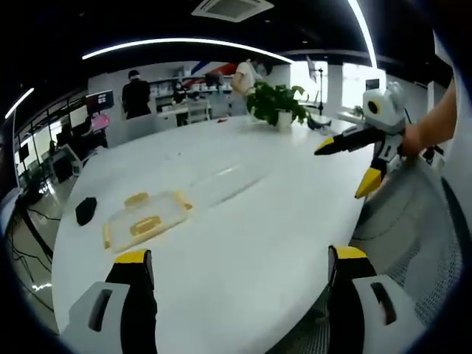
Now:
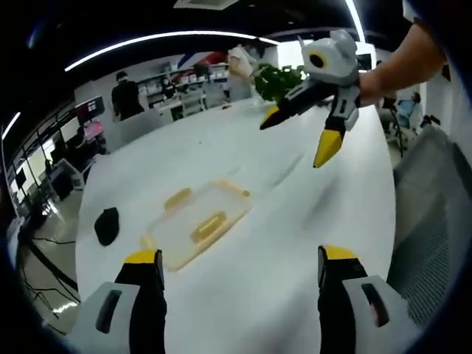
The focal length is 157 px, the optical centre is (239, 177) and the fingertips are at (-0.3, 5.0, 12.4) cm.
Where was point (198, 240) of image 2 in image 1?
[135, 233]
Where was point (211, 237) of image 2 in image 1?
[146, 234]
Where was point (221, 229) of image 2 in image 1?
[156, 230]
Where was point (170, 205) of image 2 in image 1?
[130, 203]
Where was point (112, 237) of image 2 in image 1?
[87, 220]
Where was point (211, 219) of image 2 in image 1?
[146, 220]
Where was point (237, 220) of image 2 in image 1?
[172, 225]
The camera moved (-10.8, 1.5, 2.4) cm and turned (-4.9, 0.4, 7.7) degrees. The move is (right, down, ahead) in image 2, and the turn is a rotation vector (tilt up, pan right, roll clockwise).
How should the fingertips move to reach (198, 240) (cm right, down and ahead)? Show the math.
In image 1: (135, 233)
Lens distortion: too large to triangulate
Depth by eye ≈ 19.1 cm
Right of the camera ≈ -5.4 cm
Down from the camera ≈ 8.2 cm
Offset = (right, down, depth) - fingertips = (-5.4, 8.2, 19.1) - (-0.3, 5.0, 12.4) = (-5.1, 3.2, 6.7) cm
Between the fingers? no
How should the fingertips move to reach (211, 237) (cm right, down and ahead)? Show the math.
In image 1: (146, 234)
Lens distortion: too large to triangulate
Depth by eye ≈ 20.3 cm
Right of the camera ≈ -3.9 cm
Down from the camera ≈ 8.3 cm
Offset = (right, down, depth) - fingertips = (-3.9, 8.3, 20.3) - (-0.3, 5.0, 12.4) = (-3.6, 3.3, 7.9) cm
Between the fingers? no
